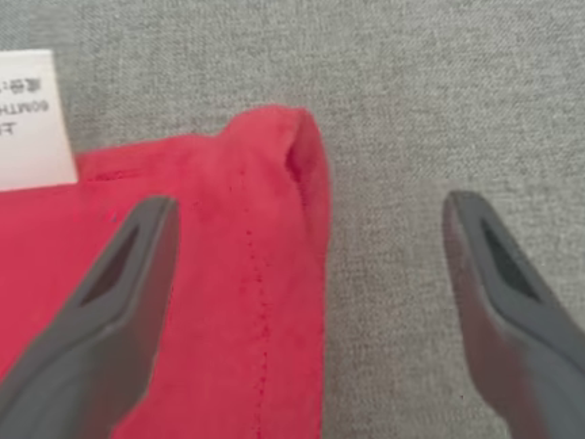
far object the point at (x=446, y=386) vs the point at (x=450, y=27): point at (x=450, y=27)
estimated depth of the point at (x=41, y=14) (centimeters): 17.7
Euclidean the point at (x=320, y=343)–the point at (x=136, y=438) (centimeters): 4.2
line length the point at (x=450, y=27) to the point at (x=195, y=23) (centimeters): 6.6
